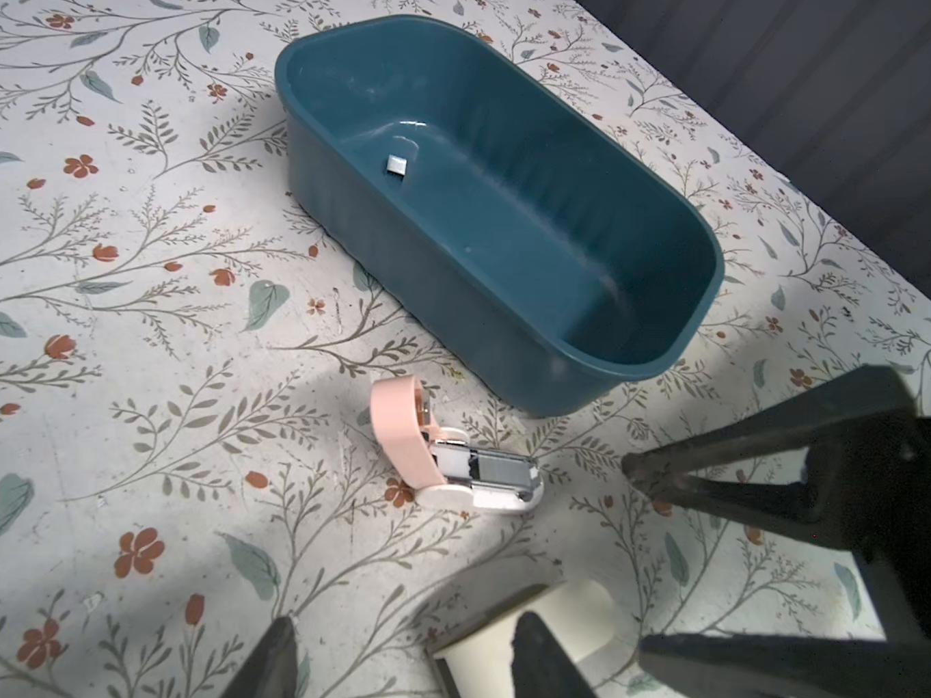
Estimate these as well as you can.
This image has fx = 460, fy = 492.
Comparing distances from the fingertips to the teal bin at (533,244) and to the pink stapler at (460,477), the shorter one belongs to the pink stapler.
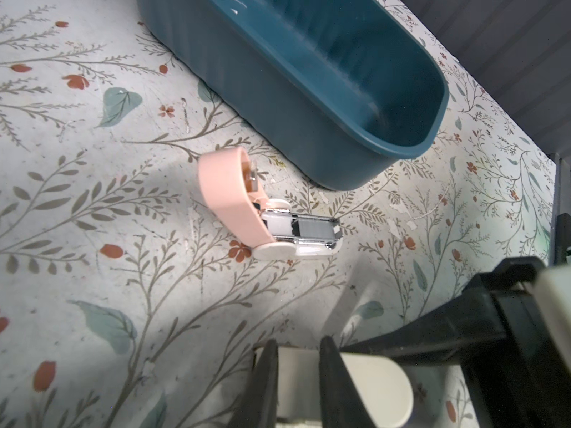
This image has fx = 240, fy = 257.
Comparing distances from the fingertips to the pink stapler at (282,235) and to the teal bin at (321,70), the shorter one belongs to the pink stapler.
